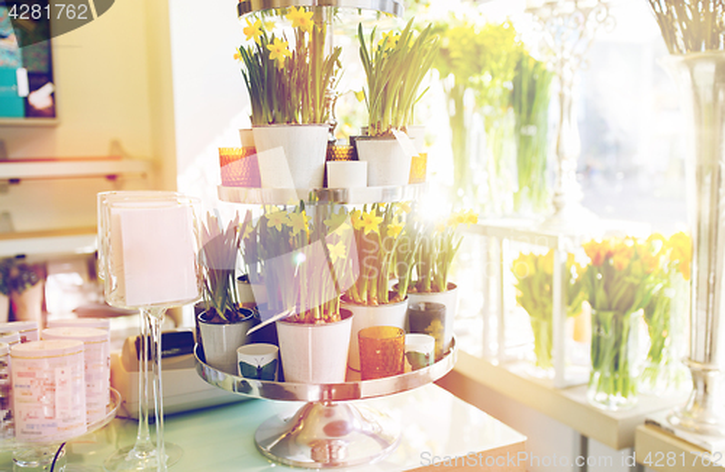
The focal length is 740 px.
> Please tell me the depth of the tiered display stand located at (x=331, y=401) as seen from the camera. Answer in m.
Maybe 1.153 metres.
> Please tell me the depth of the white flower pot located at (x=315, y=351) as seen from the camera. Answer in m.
Maybe 1.142 metres.
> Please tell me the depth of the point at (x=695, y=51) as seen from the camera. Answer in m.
Maybe 1.478 metres.
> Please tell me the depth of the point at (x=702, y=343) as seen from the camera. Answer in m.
Maybe 1.551 metres.
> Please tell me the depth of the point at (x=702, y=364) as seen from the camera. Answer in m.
Maybe 1.557 metres.
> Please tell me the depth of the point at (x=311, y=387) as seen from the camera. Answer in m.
Maybe 1.132 metres.
